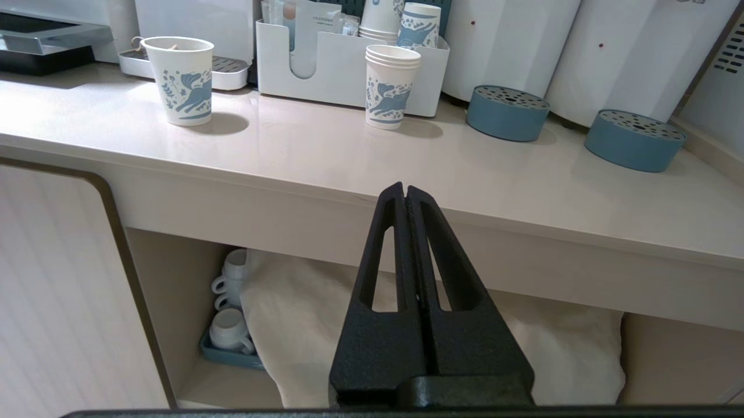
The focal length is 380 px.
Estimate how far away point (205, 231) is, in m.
0.444
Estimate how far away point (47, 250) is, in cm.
47.5
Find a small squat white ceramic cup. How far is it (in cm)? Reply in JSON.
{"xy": [393, 62], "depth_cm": 48.4}
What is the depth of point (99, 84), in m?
0.543
